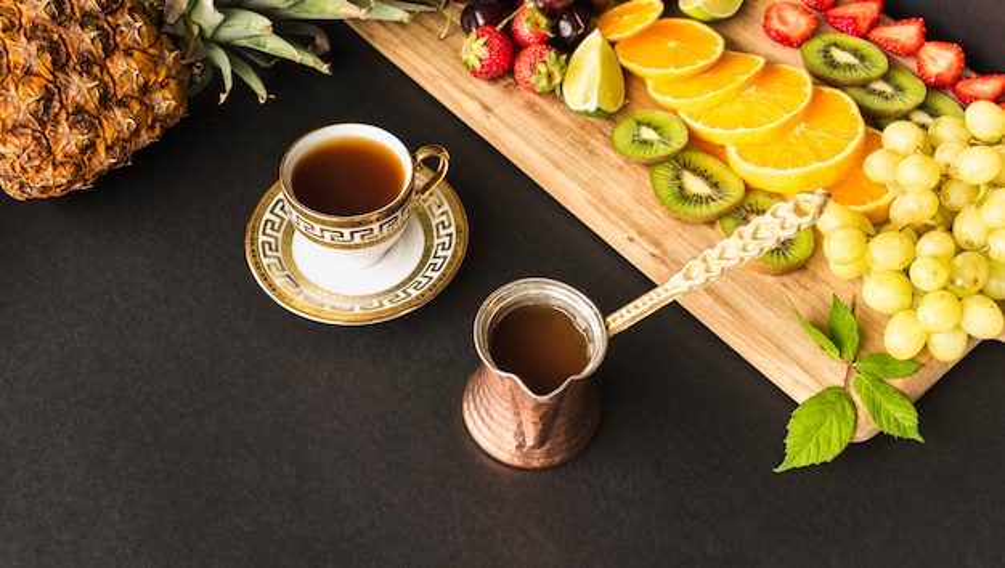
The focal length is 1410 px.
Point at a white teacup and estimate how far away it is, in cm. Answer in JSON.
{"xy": [353, 190], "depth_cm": 72.5}
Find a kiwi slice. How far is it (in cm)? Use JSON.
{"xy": [784, 249], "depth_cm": 74.1}
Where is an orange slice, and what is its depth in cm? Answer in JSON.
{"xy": [806, 148], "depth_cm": 75.4}
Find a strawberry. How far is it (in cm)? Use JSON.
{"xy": [899, 36], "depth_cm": 82.1}
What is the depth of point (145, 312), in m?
0.741
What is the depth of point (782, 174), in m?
0.743
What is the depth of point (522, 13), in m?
0.810
